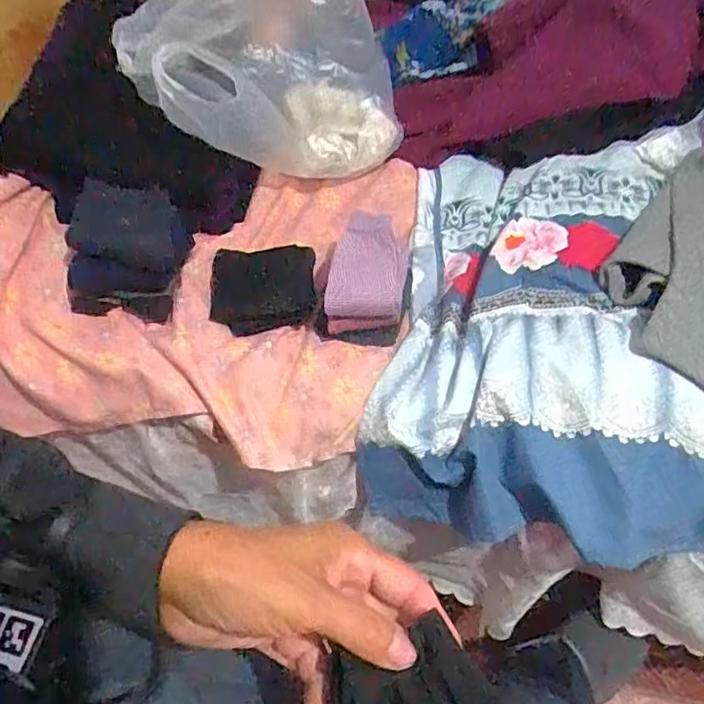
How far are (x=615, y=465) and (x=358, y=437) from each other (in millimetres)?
245

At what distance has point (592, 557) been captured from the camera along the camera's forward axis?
0.575 metres

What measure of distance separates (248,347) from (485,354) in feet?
0.824

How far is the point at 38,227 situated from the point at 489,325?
1.668 feet

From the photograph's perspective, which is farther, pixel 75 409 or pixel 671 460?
pixel 75 409

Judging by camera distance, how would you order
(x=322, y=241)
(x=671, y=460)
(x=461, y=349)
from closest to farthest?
1. (x=671, y=460)
2. (x=461, y=349)
3. (x=322, y=241)

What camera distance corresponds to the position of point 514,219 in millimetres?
714

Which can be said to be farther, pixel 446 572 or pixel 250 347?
pixel 446 572

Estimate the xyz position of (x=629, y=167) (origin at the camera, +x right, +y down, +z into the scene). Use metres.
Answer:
(0.334, -0.222, 0.732)

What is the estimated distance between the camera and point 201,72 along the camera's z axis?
0.684 meters

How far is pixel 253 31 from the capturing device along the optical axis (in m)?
0.800

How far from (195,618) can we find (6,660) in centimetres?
8.4

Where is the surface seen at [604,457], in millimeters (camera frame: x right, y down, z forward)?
(235, 98, 565)

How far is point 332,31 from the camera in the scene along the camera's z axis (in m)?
0.742

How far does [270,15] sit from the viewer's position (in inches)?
31.28

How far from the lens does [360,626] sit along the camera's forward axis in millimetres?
288

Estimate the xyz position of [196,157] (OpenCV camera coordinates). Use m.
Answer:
(-0.186, -0.233, 0.729)

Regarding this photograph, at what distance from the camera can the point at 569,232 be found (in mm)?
680

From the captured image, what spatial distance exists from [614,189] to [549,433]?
0.320m

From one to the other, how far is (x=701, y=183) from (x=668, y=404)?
0.951 feet

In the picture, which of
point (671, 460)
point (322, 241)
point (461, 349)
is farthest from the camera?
point (322, 241)

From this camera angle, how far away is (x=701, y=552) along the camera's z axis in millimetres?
589
